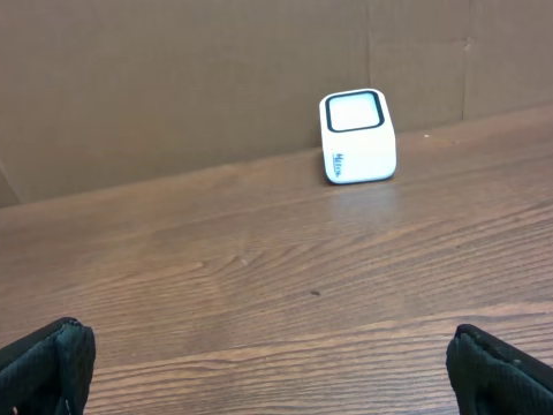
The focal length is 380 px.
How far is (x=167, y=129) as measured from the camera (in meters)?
0.63

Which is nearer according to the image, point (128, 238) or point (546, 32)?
point (128, 238)

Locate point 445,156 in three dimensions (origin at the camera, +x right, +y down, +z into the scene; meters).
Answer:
(0.233, -0.071, 0.522)

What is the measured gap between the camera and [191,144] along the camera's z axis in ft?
2.11

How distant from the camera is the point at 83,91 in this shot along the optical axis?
598mm

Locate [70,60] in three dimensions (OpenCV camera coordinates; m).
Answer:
(-0.322, -0.230, 0.574)

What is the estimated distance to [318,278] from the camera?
0.36m

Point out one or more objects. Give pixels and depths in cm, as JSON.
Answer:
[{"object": "brown cardboard wall", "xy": [184, 80], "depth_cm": 58.7}]

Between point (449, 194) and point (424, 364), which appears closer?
point (424, 364)

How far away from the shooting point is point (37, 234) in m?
0.54

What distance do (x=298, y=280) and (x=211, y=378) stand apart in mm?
122

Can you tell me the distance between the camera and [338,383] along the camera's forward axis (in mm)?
264

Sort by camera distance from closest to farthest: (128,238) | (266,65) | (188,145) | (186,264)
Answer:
(186,264), (128,238), (266,65), (188,145)

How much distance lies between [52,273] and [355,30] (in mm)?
524

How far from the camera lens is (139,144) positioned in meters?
0.65

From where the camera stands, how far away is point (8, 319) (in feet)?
1.27

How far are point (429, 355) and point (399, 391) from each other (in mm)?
37

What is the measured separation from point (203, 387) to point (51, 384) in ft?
0.73
